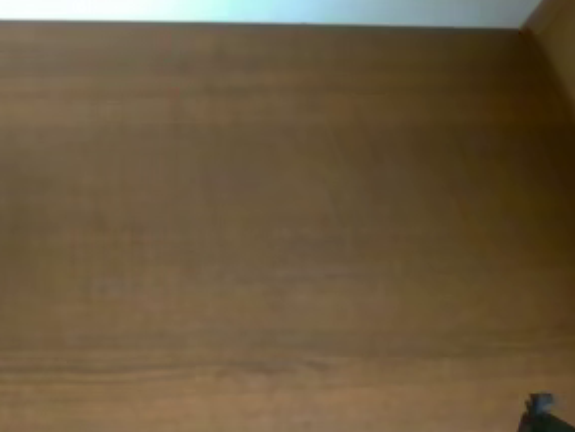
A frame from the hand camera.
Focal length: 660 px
1. Report the depth value at the surface at x=136, y=277.
A) 23.2 inches B) 10.8 inches C) 49.7 inches
A) 23.2 inches
2. For this image, determine the depth of the surface at x=523, y=3.
A) 7.9 inches B) 20.8 inches C) 33.9 inches D) 12.8 inches
C) 33.9 inches
3. Camera-to-surface at x=440, y=324 range?
A) 25.6 inches B) 10.6 inches C) 16.5 inches
A) 25.6 inches
4. camera to the surface at x=247, y=330 longer than camera to the surface at x=263, y=1?
A) Yes B) No
B) No
5. Would you say the surface at x=212, y=140 sits under 12 inches away from the camera?
A) No B) Yes
A) No
6. depth from camera for the surface at x=337, y=239
A) 26.2 inches B) 15.6 inches
A) 26.2 inches
7. Judging from the image, how far is the surface at x=212, y=140 from the surface at x=523, y=3?
A) 17.7 inches B) 26.6 inches
A) 17.7 inches
